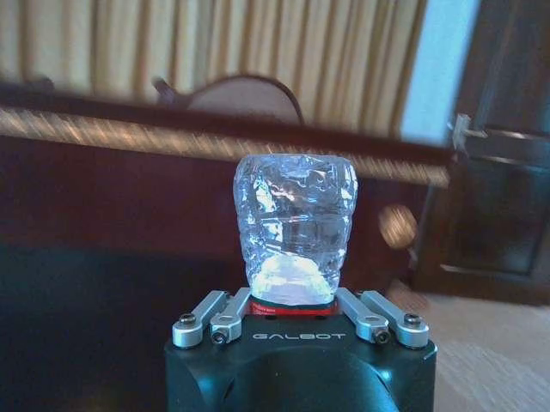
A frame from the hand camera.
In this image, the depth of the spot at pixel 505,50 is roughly 1.41 metres.
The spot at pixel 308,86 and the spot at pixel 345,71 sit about 0.22 metres from each other.
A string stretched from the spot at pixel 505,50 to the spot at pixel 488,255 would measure 0.95 metres.
